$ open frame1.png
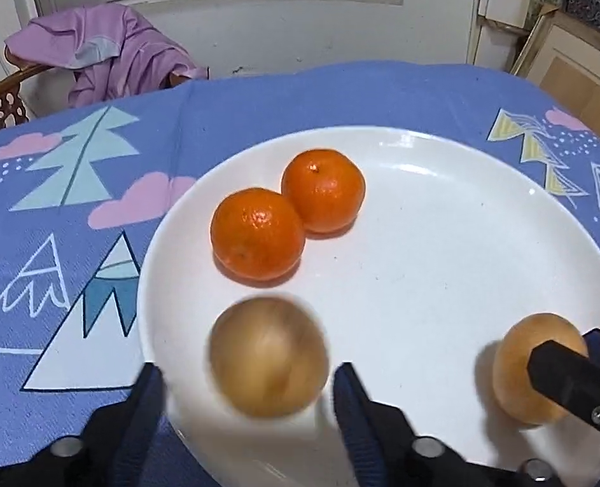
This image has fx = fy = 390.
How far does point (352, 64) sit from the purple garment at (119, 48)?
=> 0.572 meters
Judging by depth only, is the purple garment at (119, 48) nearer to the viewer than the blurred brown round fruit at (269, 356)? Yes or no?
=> no
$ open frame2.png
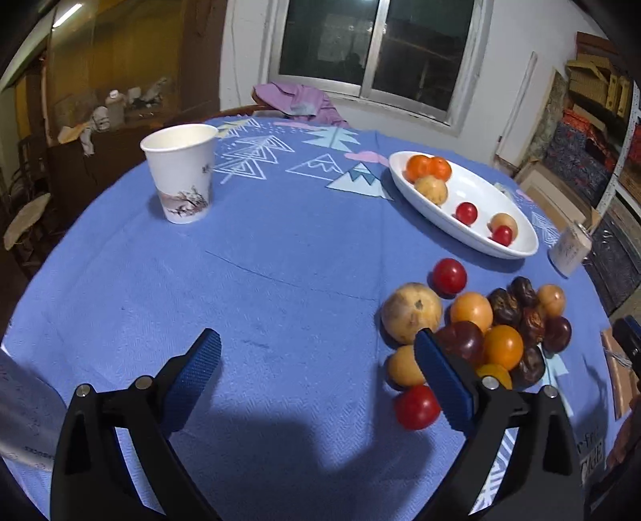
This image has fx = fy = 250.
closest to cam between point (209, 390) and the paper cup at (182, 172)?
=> point (209, 390)
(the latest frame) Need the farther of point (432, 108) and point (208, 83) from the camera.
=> point (432, 108)
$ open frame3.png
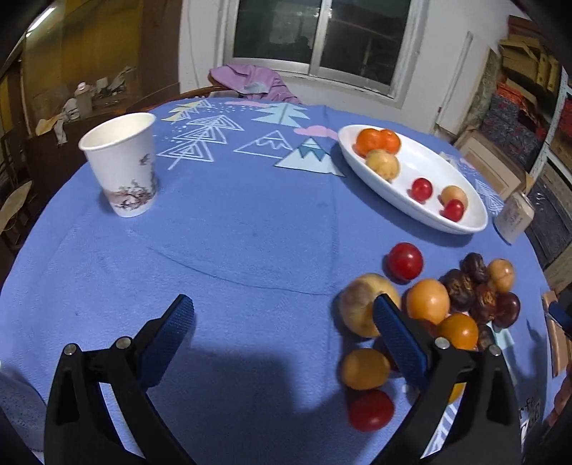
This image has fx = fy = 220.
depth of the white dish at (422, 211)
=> 0.182 meters
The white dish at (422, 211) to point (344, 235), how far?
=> 0.084 meters
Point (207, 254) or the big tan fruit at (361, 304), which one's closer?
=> the big tan fruit at (361, 304)
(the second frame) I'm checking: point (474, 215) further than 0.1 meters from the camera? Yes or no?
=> yes
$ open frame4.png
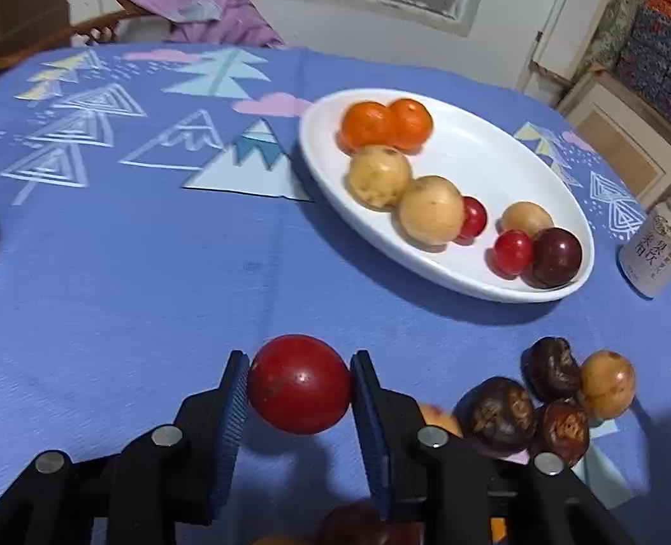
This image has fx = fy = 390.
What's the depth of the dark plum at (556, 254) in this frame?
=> 0.230 meters
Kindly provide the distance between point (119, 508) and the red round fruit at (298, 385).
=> 0.061 meters
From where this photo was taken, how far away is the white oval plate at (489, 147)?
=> 0.367 meters
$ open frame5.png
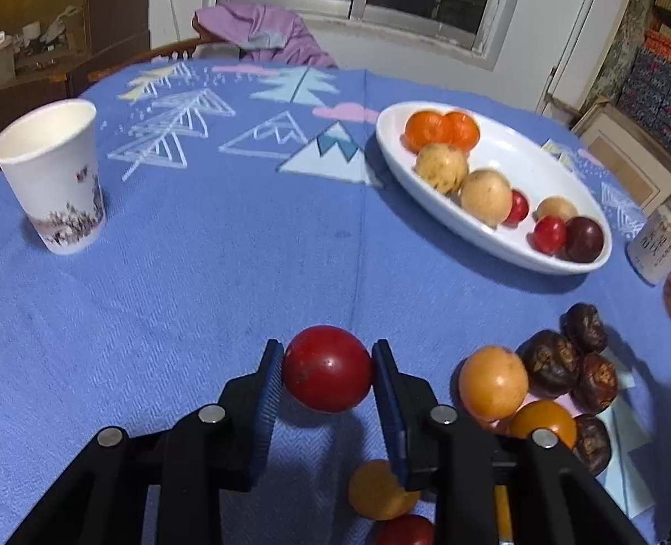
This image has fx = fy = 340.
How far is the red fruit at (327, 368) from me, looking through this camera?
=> 0.105 meters
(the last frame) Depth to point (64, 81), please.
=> 0.567 meters
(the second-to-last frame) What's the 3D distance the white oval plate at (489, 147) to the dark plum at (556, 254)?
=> 0.181 meters
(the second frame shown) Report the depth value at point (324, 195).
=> 0.279 meters
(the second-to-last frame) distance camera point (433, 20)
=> 1.138 meters
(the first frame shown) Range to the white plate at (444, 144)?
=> 0.258 meters
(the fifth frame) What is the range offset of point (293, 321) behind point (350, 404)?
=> 0.070 meters
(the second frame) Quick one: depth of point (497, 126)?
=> 1.004 meters
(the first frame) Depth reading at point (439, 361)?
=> 0.174 meters
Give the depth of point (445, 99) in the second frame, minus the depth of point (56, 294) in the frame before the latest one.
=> 0.905 meters
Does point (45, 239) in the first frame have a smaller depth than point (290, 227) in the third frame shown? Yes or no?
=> no
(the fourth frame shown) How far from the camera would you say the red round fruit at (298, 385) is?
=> 0.105 meters
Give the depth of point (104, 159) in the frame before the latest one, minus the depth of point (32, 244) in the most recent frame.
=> 0.084 meters
